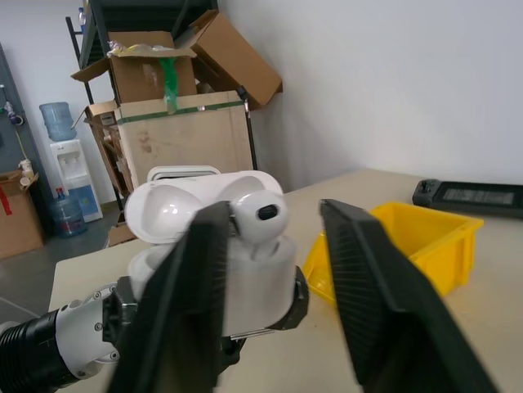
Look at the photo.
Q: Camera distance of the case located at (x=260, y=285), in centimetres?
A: 11.2 cm.
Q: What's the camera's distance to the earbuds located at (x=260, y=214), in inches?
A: 4.0 in.
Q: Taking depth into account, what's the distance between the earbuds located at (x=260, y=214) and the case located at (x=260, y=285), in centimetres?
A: 2.7 cm.
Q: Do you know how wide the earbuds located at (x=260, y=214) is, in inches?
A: 0.7 in.
